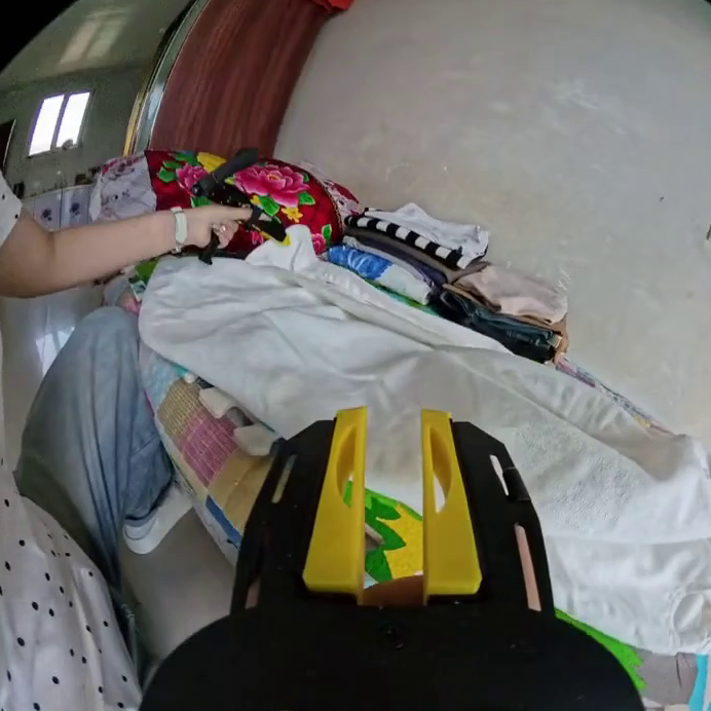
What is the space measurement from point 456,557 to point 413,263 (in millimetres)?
967

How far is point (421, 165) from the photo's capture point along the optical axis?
1.181m

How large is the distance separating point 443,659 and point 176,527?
98.6 centimetres

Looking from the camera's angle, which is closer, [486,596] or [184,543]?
[486,596]

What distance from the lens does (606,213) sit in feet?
2.546

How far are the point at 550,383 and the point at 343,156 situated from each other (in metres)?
1.585

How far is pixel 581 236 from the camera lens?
2.839 feet

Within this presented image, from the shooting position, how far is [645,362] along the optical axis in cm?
78.3

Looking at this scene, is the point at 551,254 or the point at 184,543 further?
the point at 551,254

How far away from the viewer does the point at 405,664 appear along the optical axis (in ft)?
0.099

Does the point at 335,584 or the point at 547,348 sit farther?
the point at 547,348

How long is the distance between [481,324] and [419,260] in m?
0.302

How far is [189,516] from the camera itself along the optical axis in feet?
2.412

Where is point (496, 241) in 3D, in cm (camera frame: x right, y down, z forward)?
(56.1, -49.2, 108.3)

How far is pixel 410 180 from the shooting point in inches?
48.50

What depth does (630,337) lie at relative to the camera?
81.3cm

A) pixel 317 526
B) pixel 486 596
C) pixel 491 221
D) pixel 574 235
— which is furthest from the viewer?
pixel 491 221

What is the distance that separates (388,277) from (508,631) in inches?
38.61

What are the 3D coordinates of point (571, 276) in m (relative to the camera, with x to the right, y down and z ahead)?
(0.819, -0.347, 0.926)

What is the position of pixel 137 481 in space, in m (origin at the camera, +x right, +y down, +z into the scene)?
(-0.487, 0.242, 0.500)

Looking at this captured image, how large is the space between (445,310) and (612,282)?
2.309 feet

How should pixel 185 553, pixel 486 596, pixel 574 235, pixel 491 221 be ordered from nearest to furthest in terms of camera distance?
pixel 486 596 → pixel 185 553 → pixel 574 235 → pixel 491 221

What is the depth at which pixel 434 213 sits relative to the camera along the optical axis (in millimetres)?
1213
